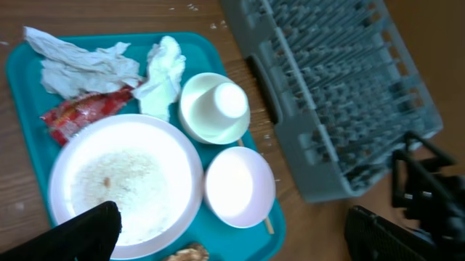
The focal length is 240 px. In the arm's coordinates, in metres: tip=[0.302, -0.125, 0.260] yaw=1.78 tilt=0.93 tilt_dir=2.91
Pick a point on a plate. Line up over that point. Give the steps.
Plate: pixel (124, 182)
Going straight down, the gripper lands at: (131, 216)
Gap right in the picture ≈ -0.015 m
Gap up in the picture ≈ 0.043 m
Picture right, in the arm's axes = (cos(yaw), sin(yaw)) = (cos(1.78), sin(1.78)) = (-0.208, 0.978)
Picture up, in the arm's axes = (-sin(yaw), cos(yaw)) = (-0.978, -0.208)
Move = gap right · picture right + gap up · picture up = -0.015 · (-0.208, 0.978) + 0.043 · (-0.978, -0.208) = (-0.039, -0.024) m
New position = tip + move = (0.302, -0.125) + (-0.039, -0.024) = (0.263, -0.149) m
Distance to move = √((-0.039)² + (-0.024)²) = 0.046 m
Lined up already (within 0.02 m)? 0.046 ≥ 0.02, so no
